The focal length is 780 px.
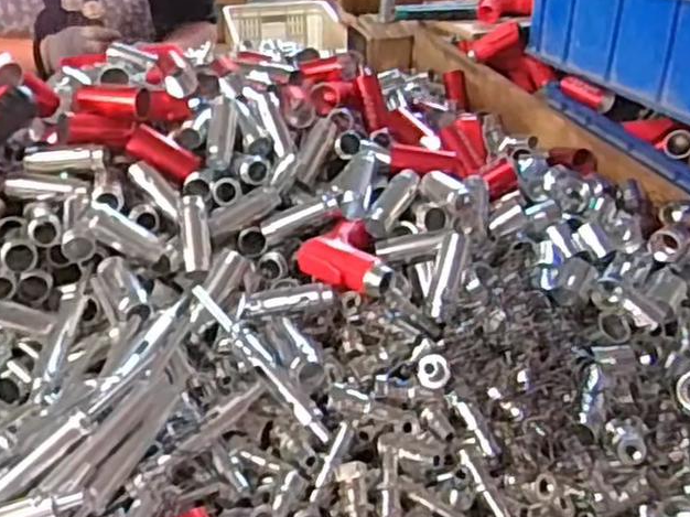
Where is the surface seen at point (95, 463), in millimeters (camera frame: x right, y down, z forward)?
(-151, 123, 490)

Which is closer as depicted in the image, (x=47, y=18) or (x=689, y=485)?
(x=689, y=485)

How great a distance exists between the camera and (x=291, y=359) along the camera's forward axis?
1.837 ft

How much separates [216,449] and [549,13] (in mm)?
755

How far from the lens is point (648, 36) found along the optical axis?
838mm

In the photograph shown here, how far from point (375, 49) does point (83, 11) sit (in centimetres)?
55.9

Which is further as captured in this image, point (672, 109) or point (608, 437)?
point (672, 109)

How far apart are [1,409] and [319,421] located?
0.711 feet

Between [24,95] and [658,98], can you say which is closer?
[24,95]

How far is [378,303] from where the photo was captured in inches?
24.06

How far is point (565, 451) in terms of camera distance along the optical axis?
21.13 inches

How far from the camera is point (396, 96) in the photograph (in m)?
1.02

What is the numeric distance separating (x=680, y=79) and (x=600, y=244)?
0.23 metres

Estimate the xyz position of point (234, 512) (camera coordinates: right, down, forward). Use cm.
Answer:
(-7.1, 16.1, 52.1)

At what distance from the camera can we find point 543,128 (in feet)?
3.23

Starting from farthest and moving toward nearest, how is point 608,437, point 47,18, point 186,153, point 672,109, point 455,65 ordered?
point 47,18 → point 455,65 → point 672,109 → point 186,153 → point 608,437

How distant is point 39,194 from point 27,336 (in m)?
0.14

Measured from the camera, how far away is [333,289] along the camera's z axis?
625 millimetres

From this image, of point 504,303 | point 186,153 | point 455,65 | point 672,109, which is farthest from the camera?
point 455,65

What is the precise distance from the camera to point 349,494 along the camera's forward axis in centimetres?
51.1

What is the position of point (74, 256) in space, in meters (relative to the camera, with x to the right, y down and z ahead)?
(-0.213, -0.003, 0.623)

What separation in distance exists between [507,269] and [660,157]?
30.6 cm

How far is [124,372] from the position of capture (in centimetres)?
53.3
